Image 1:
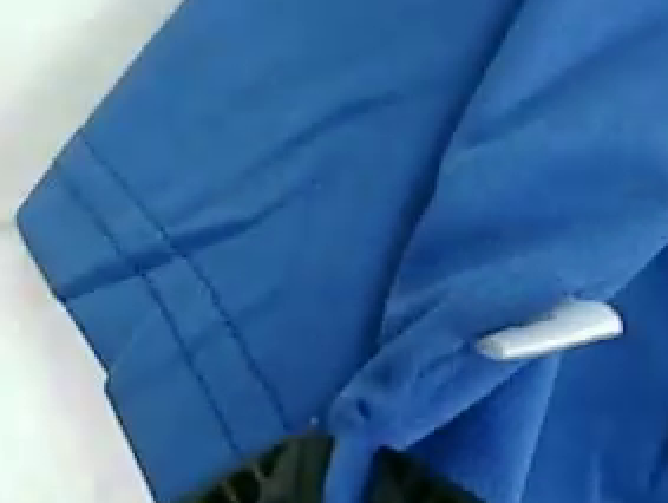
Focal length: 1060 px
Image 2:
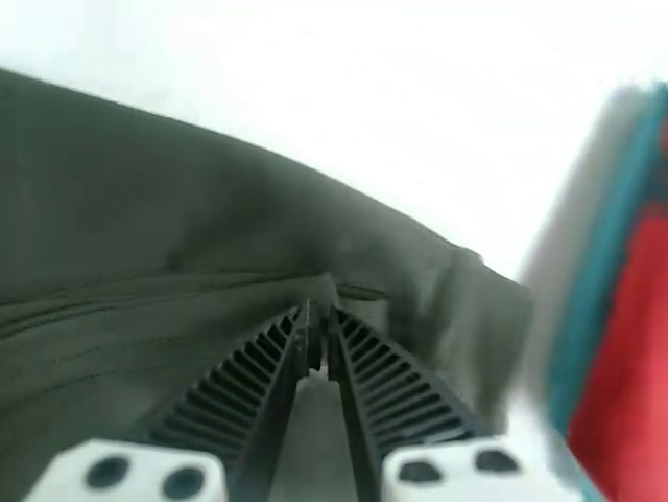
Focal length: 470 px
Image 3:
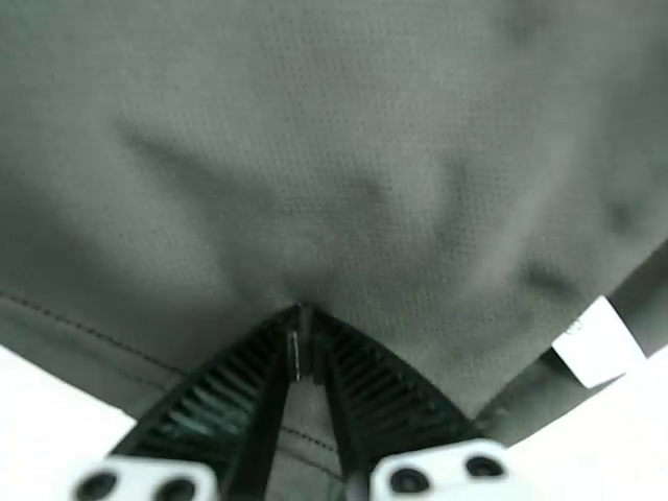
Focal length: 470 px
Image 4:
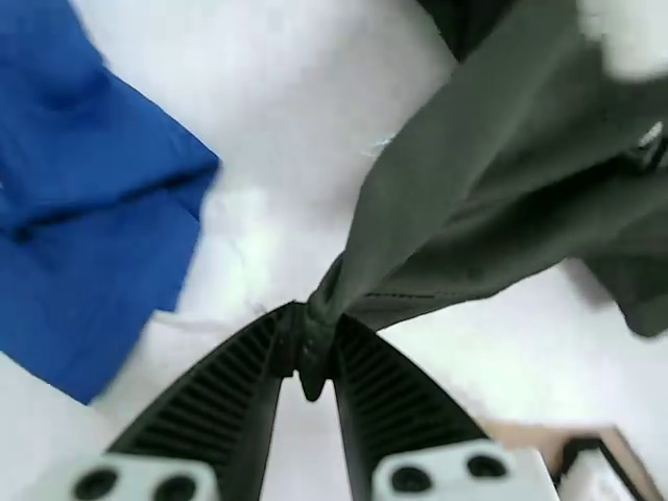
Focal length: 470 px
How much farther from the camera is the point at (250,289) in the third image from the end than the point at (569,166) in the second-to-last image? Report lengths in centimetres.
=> 2.5 cm
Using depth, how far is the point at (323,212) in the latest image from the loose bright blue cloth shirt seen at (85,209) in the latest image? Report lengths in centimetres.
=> approx. 9.9 cm
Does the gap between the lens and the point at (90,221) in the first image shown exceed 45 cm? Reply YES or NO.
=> NO
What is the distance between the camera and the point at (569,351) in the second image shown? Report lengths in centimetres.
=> approx. 15.4 cm
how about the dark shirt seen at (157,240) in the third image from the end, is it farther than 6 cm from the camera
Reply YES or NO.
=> YES
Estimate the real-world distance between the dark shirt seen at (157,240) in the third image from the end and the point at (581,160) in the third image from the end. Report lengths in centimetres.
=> approx. 13.6 cm
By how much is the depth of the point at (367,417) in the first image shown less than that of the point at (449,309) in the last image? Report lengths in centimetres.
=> 8.9 cm
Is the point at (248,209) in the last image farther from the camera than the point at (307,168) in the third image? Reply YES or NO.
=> YES
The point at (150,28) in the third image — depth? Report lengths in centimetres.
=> approx. 10.5 cm
